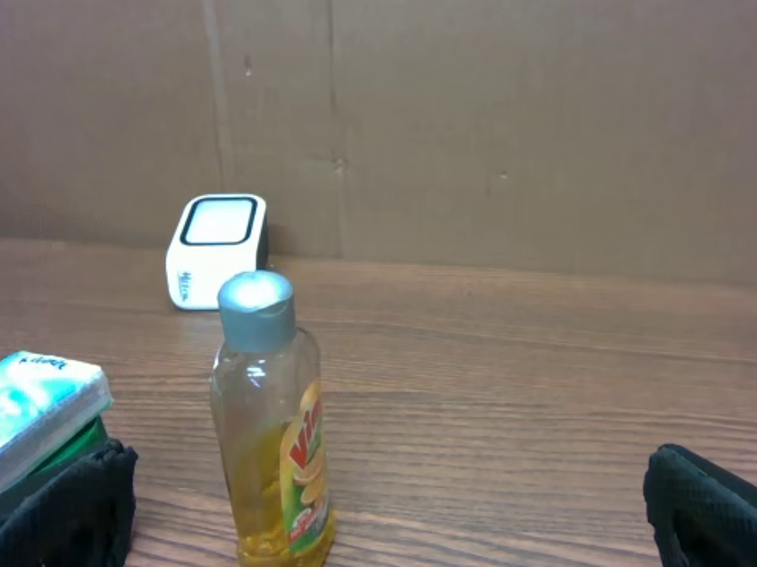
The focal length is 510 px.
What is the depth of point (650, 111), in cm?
53.2
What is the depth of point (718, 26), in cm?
49.1
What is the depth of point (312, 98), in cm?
57.9
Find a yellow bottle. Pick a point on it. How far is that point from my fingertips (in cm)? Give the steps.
Where the fingertips would meet: pixel (400, 468), depth ≈ 9.5 cm
Yellow bottle: pixel (264, 384), depth ≈ 21.5 cm
Forward = object depth - fingertip depth = 21.5 - 9.5 = 12.0 cm
Right of the fingertips ≈ -5.7 cm
Down from the fingertips ≈ 0.9 cm
Total distance = √(forward² + right² + down²) = √(12.0² + (-5.7)² + 0.9²) = 13.3 cm
